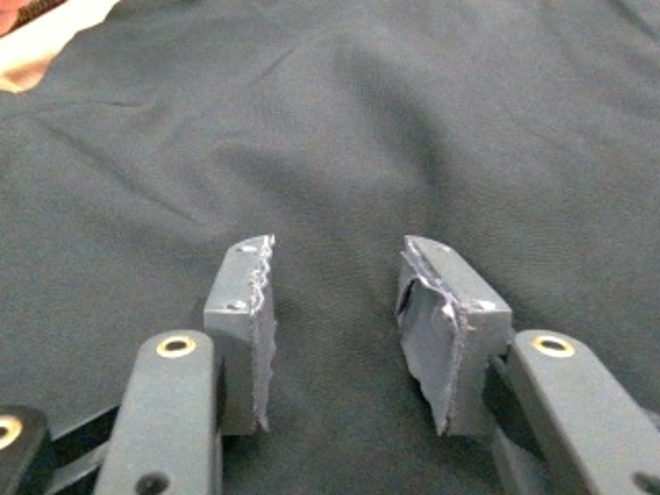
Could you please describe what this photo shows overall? A two-fingered robot gripper reaches in from the bottom of the view, its grey fingers lined with worn, frayed pads. Beyond it, a dark, softly wrinkled fabric fills most of the scene. Something pale and pinkish-tan shows in the top left corner.
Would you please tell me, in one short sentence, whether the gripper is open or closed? The gripper is open.
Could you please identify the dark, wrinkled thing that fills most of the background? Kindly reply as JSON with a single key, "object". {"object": "dark fabric"}
Which is closer to where the photo was taken from, pixel x=15, y=273 or pixel x=423, y=34? Pixel x=15, y=273.
For this image, determine the depth of pixel x=289, y=291. No need to be exact. Don't use digits. Thirteen centimetres.
What's the camera's distance to the point near x=440, y=133? No need to be exact. Don't use digits. Seventeen centimetres.
What's the range from the camera to pixel x=304, y=248? No need to be exact. Don't use digits. Fifteen centimetres.
